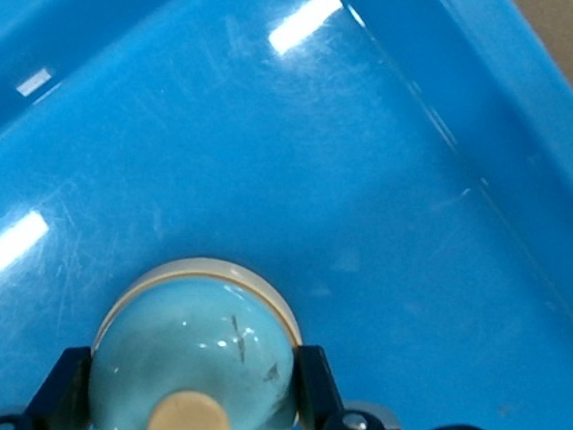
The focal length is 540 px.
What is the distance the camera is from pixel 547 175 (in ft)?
0.487

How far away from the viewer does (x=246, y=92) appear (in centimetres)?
16.3

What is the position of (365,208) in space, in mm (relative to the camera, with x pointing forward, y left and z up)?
(171, -24, 2)

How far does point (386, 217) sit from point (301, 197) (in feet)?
0.088

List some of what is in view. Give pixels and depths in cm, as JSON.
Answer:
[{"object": "blue bell", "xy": [194, 380], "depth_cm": 12.8}, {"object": "tray floor", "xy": [197, 159], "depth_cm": 16.5}]

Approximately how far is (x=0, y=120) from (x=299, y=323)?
0.112m

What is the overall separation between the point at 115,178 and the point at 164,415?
0.074 meters

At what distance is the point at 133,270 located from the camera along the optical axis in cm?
16.8

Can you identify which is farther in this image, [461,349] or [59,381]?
[461,349]

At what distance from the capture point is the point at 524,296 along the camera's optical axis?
178 millimetres

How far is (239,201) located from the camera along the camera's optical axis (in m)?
0.168

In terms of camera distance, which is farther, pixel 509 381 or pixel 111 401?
pixel 509 381

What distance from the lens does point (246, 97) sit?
0.537 feet

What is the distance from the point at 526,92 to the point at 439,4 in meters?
0.031

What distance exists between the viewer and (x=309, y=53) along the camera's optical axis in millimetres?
163

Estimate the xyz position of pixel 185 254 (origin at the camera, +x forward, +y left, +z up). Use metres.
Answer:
(0.169, 0.032, -0.012)

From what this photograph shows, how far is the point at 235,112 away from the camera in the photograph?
0.164 metres

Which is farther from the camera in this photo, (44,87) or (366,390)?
(366,390)
